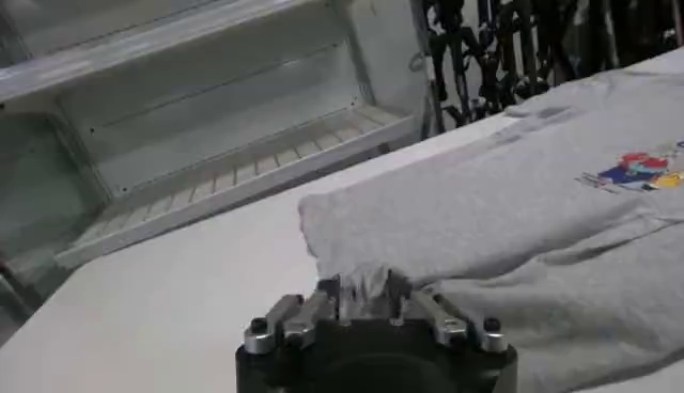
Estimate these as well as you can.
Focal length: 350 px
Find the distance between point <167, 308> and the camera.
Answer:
Looks like 350 mm.
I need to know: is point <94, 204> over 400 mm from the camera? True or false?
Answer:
true
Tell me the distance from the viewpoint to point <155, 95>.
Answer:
Depth: 1072 mm.
